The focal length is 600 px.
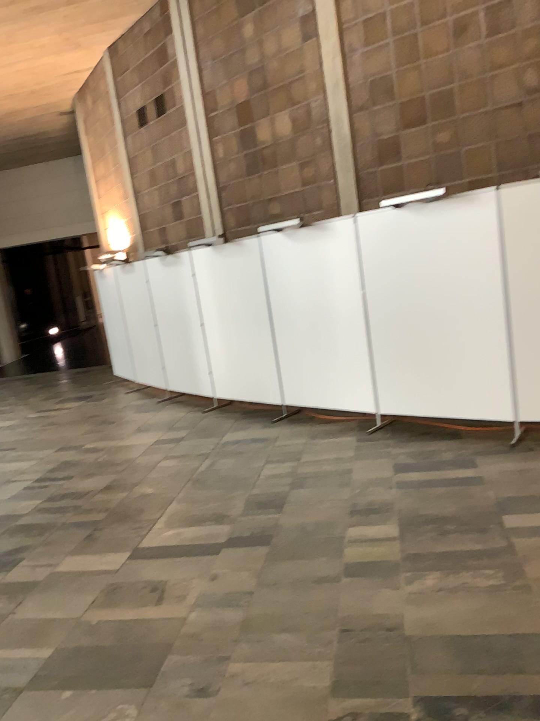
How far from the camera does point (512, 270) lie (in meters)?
4.50

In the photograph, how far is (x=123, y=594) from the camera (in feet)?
10.8

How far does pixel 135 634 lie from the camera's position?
2.90m

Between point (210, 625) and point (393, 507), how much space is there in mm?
1496

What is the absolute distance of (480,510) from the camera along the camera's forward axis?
11.9 feet

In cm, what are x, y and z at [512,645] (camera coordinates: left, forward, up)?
(-99, 242, -118)

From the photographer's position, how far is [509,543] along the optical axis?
10.5 ft

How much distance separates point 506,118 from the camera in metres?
4.64

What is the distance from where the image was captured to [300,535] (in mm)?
3670

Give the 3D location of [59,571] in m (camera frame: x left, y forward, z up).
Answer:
(1.29, 3.67, -1.34)

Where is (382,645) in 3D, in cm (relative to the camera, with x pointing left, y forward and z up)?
(-49, 255, -124)

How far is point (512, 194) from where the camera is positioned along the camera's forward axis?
442 cm

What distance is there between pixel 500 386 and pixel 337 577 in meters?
2.39

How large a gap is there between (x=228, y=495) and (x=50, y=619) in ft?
5.31

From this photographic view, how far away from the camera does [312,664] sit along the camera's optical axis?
250 centimetres

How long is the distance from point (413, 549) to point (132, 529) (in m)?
1.94
